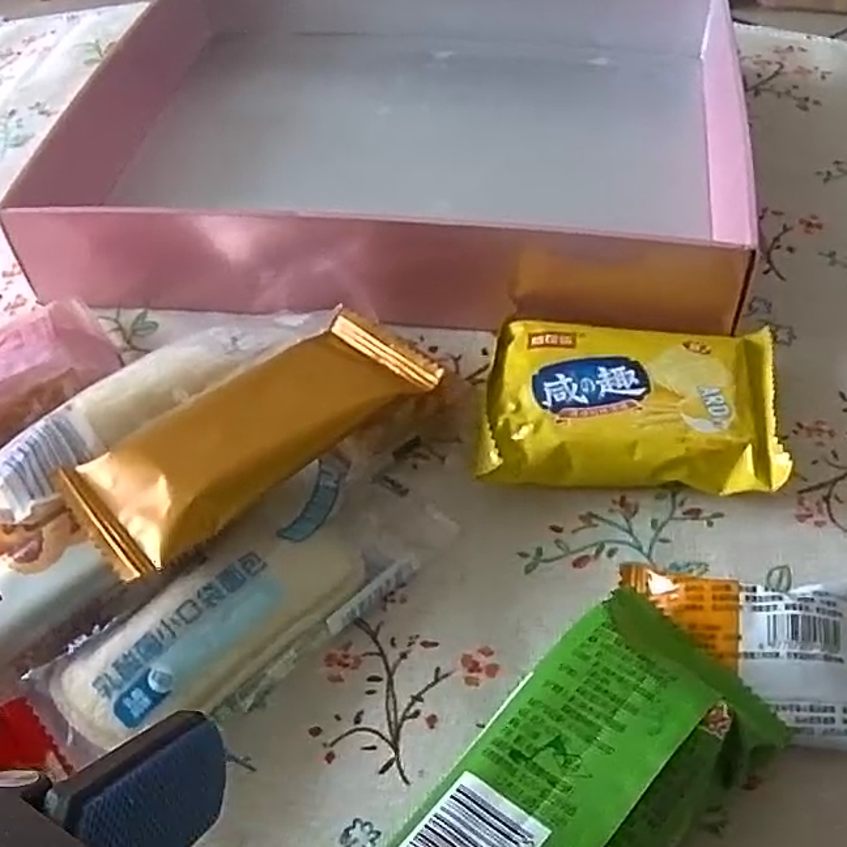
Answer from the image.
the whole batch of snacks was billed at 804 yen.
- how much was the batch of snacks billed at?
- it was billed at 804 yen.
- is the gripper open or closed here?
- can't really tell, since only one dark finger pad shows at the edge.
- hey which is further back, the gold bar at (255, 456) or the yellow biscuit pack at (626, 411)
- the yellow biscuit pack
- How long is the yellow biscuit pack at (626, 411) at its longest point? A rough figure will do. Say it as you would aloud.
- three inches
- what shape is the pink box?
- it's rectangular with low, straight sides.
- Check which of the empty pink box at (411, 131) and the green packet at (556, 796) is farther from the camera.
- the empty pink box
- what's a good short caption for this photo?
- wrapped snacks by an open box
